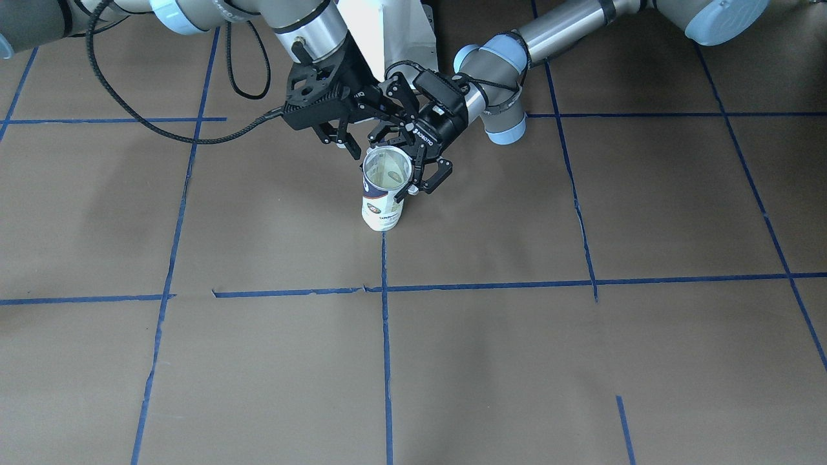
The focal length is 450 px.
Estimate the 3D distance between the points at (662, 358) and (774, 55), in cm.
88.7
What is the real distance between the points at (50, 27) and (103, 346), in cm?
51.3
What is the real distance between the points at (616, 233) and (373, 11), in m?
0.673
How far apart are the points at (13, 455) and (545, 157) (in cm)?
108.1
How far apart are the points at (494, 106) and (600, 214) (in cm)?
33.9
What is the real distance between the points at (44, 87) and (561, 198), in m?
1.150
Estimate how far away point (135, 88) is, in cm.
100.3
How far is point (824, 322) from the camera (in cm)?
84.6
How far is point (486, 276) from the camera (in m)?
0.853
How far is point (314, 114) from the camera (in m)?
0.486
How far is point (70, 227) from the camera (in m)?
0.852
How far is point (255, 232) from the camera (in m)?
0.873
